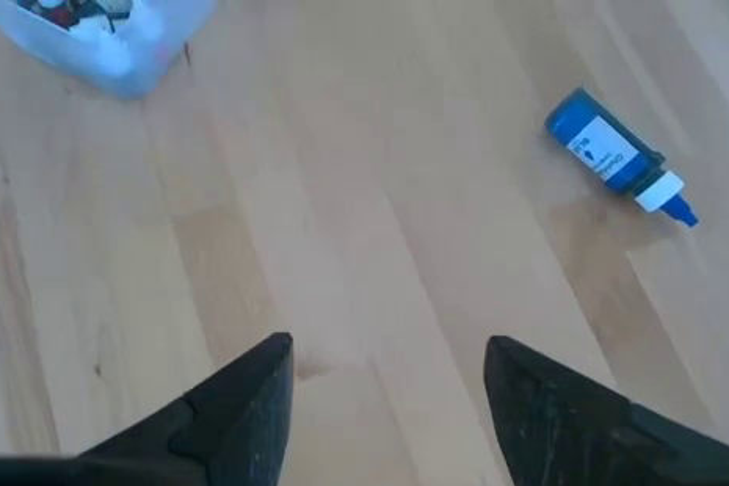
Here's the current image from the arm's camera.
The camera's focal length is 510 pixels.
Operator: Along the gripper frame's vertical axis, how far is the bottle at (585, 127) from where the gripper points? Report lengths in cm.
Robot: 3.4 centimetres up.
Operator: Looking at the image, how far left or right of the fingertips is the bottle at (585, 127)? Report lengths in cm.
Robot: 15.2 centimetres to the right.
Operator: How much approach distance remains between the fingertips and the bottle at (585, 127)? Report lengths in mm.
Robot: Approximately 257 millimetres.
